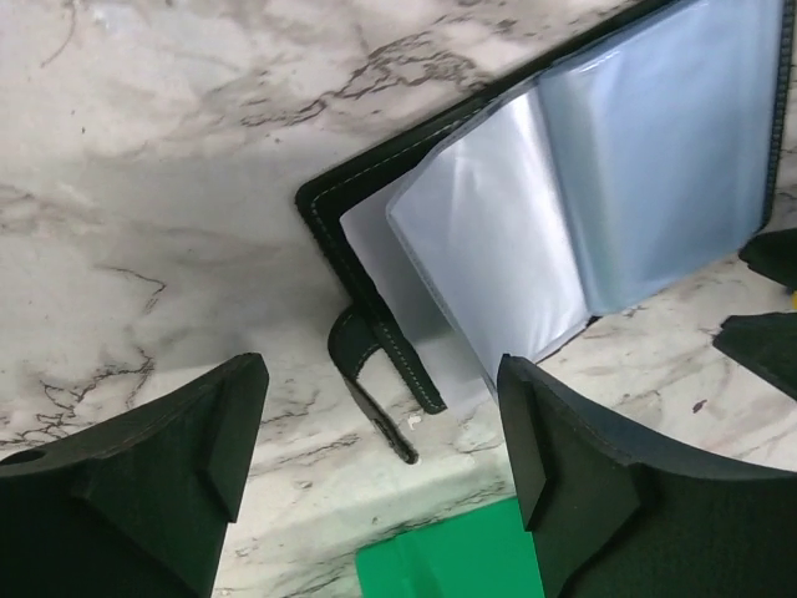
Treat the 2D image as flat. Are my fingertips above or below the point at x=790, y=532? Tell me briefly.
In the 2D image, the fingertips are above the point at x=790, y=532.
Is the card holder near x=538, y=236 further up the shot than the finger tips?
Yes.
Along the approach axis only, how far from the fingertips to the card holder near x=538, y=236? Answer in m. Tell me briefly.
Approximately 0.036 metres.
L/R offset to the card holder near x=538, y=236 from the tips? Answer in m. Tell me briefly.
0.050 metres to the right, more or less.
